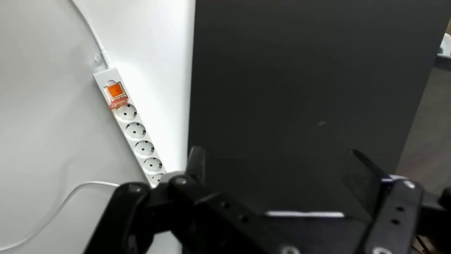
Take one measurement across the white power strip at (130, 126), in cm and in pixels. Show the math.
Actual size: about 4.2 cm
Edge pixels: (122, 131), (142, 121)
Apparent size = sqrt((142 - 122)^2 + (131 - 121)^2) = 22 px
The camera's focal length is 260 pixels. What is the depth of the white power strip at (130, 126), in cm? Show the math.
Distance from the camera = focal length * actual size / apparent size = 260 * 4.2 / 22 = 49.6 cm
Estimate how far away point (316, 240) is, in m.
0.084
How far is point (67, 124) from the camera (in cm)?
51.3
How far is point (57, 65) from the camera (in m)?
0.472
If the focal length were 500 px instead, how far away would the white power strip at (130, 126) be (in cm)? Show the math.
Distance from the camera = focal length * actual size / apparent size = 500 * 4.2 / 22 = 95.5 cm
